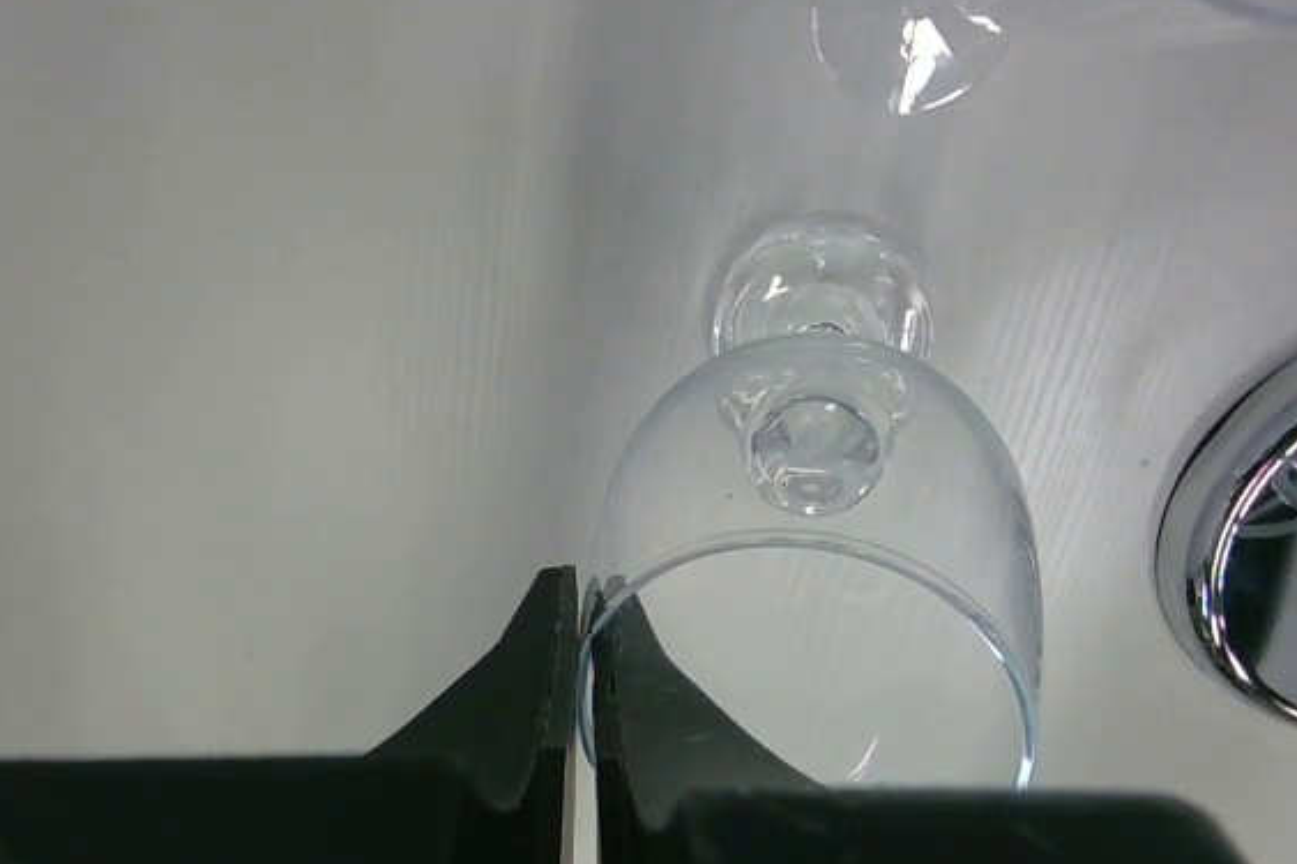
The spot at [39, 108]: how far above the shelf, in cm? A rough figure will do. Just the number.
0
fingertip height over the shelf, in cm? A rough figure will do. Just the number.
18
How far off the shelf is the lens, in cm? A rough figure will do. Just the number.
31
